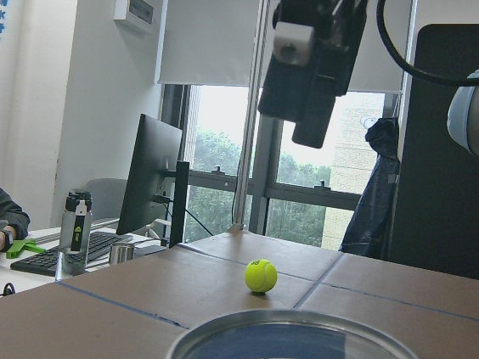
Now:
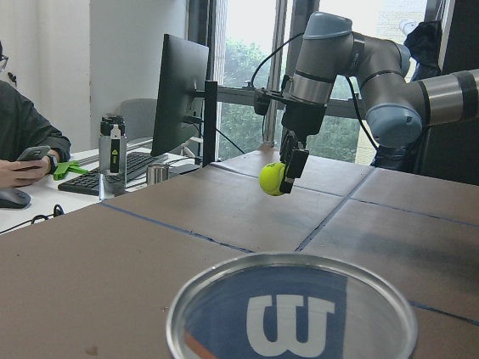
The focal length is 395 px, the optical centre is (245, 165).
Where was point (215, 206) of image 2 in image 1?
[181, 288]
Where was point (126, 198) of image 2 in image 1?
[86, 278]
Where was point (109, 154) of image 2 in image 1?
[72, 231]
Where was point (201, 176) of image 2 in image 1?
[168, 257]
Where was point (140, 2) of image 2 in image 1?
[117, 87]
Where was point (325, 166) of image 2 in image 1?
[294, 250]
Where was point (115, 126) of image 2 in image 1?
[81, 201]
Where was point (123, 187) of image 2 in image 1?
[83, 266]
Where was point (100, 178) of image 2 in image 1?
[59, 257]
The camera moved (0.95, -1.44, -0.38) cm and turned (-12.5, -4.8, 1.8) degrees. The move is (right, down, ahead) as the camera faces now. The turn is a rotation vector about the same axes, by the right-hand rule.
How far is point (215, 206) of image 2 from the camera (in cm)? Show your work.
Match in image 1: (181, 288)
Lens distortion: small
Without the rotation = (181, 288) rotated by (12.5, 4.8, -1.8) degrees = (219, 199)
Shift in y = 199 - 206 = -7 px, too small to triangulate
Estimated depth ≈ 81.1 cm
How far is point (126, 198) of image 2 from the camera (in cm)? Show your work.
Match in image 1: (86, 278)
Lens distortion: small
Without the rotation = (86, 278) rotated by (12.5, 4.8, -1.8) degrees = (131, 191)
Shift in y = 191 - 198 = -7 px, too small to triangulate
Estimated depth ≈ 81.6 cm
